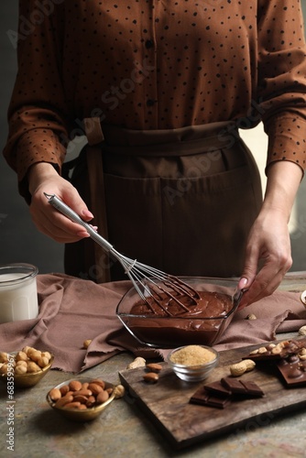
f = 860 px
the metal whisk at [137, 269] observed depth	1.37 meters
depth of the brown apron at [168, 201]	1.49 meters
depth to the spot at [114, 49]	1.44 meters
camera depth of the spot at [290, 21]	1.47 meters
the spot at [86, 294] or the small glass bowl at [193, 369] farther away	The spot at [86, 294]
